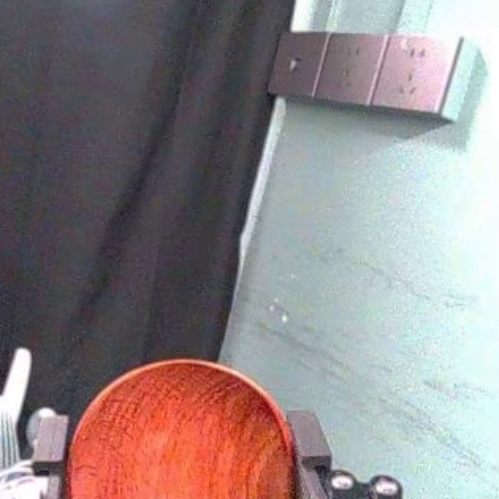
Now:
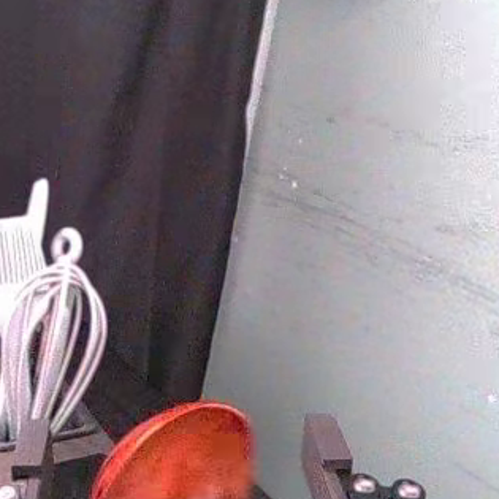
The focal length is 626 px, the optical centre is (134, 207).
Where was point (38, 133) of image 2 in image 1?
[32, 245]
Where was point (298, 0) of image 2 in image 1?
[297, 139]
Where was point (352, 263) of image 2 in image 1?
[339, 408]
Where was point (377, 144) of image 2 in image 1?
[369, 289]
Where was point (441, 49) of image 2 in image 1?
[434, 204]
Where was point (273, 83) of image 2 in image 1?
[269, 214]
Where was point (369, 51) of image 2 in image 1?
[365, 196]
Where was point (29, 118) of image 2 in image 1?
[24, 229]
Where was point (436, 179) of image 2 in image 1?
[427, 333]
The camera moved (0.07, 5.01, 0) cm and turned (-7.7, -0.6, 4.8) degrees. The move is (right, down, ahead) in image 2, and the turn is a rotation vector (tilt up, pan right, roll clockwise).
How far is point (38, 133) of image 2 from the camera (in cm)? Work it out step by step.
Same point in image 1: (32, 245)
Lens distortion: small
Without the rotation = (32, 245) rotated by (7.7, 0.6, -4.8) degrees = (39, 169)
Disparity in y = 169 - 133 = 36 px
Pixels from centre = 169 - 207 = -38 px
Depth = (focal length · move down - pixels from centre · move ahead) / disparity = (626 · 5.01 - (-38) · 0) / 36 = (3136.26 - 0) / 36 = 3136.26 / 36 = 87.1 cm
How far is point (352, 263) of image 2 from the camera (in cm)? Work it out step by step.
Same point in image 1: (339, 408)
Lens distortion: small
Without the rotation = (339, 408) rotated by (7.7, 0.6, -4.8) degrees = (352, 302)
Disparity in y = 302 - 263 = 39 px
Pixels from centre = 302 - 207 = 95 px
Depth = (focal length · move down - pixels from centre · move ahead) / disparity = (626 · 5.01 - 95 · 0) / 39 = (3136.26 - 0) / 39 = 3136.26 / 39 = 80.4 cm
